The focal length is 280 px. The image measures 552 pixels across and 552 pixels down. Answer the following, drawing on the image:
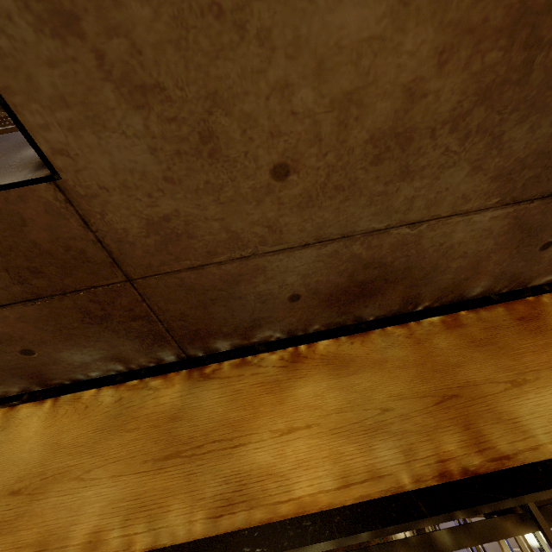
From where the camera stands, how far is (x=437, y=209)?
1271mm

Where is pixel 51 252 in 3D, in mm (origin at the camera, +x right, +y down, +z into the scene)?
(-894, -94, 1098)

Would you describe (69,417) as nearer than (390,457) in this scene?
No

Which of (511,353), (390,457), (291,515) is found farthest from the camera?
(511,353)

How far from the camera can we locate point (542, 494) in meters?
1.27

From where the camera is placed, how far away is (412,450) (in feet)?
4.60

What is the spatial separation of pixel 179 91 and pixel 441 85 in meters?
0.83

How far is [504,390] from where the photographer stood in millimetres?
1540

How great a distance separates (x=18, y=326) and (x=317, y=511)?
66.8 inches

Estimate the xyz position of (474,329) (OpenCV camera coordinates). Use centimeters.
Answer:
(130, 35, 180)

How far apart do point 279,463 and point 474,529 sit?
1.02 metres

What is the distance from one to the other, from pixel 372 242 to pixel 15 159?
4.94ft

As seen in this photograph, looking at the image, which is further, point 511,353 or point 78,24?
point 511,353

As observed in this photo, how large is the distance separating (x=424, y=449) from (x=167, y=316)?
1498 millimetres

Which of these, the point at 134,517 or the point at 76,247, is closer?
the point at 76,247

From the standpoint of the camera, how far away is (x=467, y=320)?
1.85 meters

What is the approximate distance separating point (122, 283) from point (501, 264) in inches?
83.1

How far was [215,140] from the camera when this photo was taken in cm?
90

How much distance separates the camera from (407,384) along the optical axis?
162cm

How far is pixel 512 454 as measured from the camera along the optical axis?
52.9 inches

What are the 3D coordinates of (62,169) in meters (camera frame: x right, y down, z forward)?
(-0.69, -0.34, 0.89)

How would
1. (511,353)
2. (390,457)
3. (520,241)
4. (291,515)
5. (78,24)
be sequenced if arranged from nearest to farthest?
(78,24) < (291,515) < (390,457) < (520,241) < (511,353)

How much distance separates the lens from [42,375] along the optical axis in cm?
170
